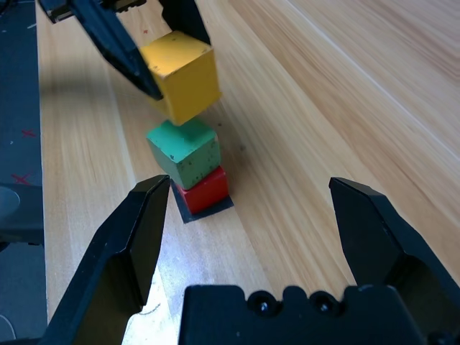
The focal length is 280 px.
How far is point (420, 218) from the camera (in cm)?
24.2
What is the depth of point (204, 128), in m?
0.22
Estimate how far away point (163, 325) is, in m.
0.21
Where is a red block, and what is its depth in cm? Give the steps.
Location: (211, 190)
Edges: (184, 199), (226, 181)
Apparent size = sqrt((226 - 184)^2 + (199 - 181)^2) = 46 px
Real size ≈ 4.1 cm
Depth = focal length * real size / apparent size = 280 * 4.1 / 46 = 25.0 cm
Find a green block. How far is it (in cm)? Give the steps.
Location: (185, 150)
Edges: (165, 121), (208, 174)
Apparent size = sqrt((208 - 165)^2 + (174 - 121)^2) = 68 px
Real size ≈ 5.5 cm
Depth = focal length * real size / apparent size = 280 * 5.5 / 68 = 22.6 cm
